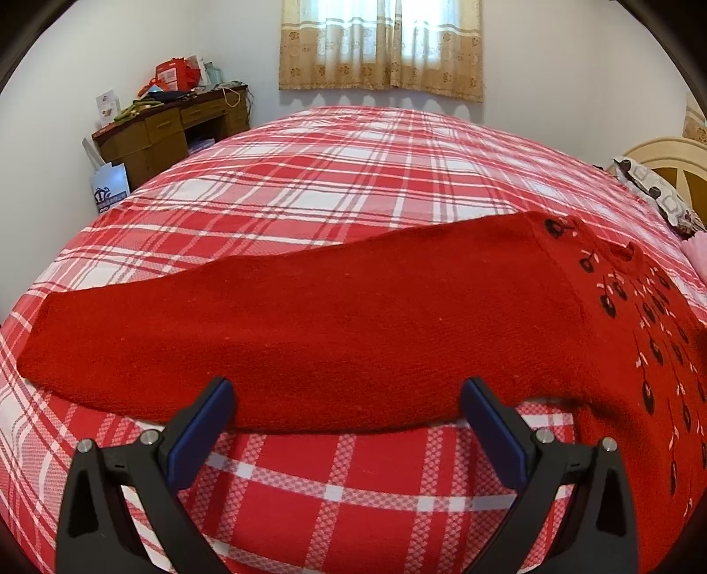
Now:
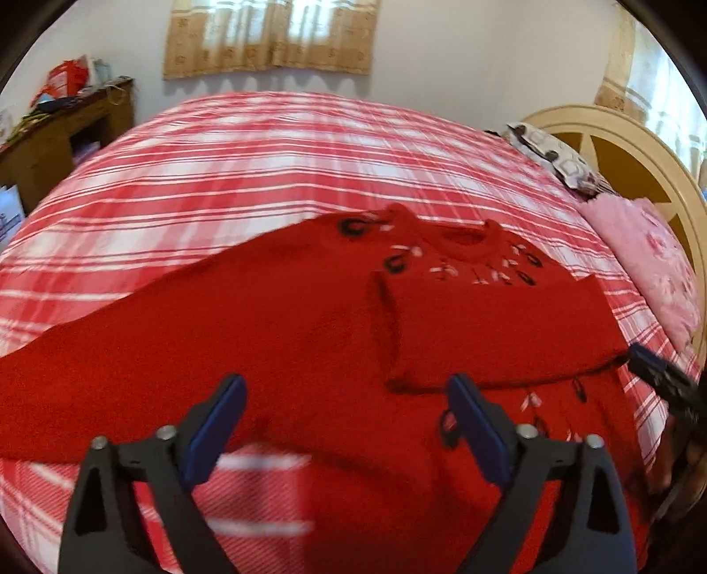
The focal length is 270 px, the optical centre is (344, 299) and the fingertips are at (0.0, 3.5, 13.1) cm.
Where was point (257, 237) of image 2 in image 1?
[481, 217]
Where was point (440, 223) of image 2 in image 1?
[601, 239]
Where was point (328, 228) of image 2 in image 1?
[538, 224]
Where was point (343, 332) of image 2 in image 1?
[572, 314]
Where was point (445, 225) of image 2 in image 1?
[607, 241]
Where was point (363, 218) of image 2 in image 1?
[559, 222]
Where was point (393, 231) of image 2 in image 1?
[578, 237]
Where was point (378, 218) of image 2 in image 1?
[567, 224]
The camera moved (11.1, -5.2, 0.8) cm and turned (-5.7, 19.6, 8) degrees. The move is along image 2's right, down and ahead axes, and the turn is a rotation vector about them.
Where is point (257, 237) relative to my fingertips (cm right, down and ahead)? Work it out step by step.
In image 1: (481, 217)
Lens distortion: too large to triangulate
Depth: about 22.3 cm
Right of the camera: about -7.7 cm
Down from the camera: about -5.5 cm
Offset = (right, down, depth) - fingertips = (-7.7, -5.5, 22.3) - (0.0, 3.5, 13.1) = (-7.7, -9.0, 9.2) cm
If I closed now, would that point be between the fingertips? no
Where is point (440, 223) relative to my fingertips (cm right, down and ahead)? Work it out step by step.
In image 1: (601, 239)
Lens distortion: too large to triangulate
Depth: about 28.8 cm
Right of the camera: about 11.0 cm
Down from the camera: about -8.8 cm
Offset = (right, down, depth) - fingertips = (11.0, -8.8, 28.8) - (0.0, 3.5, 13.1) = (11.0, -12.3, 15.7) cm
If I closed now, would that point be between the fingertips? no
